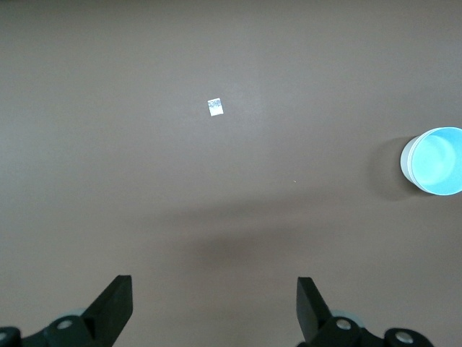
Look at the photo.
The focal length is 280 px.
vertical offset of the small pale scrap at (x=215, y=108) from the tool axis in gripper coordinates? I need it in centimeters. Up 15.9 cm
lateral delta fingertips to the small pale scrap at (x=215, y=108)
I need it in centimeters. Left 2.4 cm
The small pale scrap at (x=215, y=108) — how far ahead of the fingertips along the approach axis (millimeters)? 383 mm
